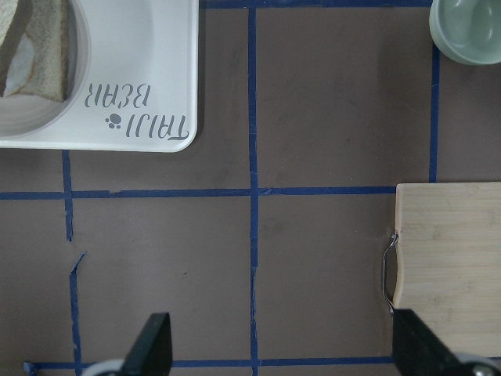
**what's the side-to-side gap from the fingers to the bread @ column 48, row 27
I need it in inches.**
Left: 9.5 inches

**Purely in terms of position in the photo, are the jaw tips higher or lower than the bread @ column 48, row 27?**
Lower

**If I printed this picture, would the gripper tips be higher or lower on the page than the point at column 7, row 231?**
Lower

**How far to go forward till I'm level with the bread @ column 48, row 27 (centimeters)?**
26.5 centimeters

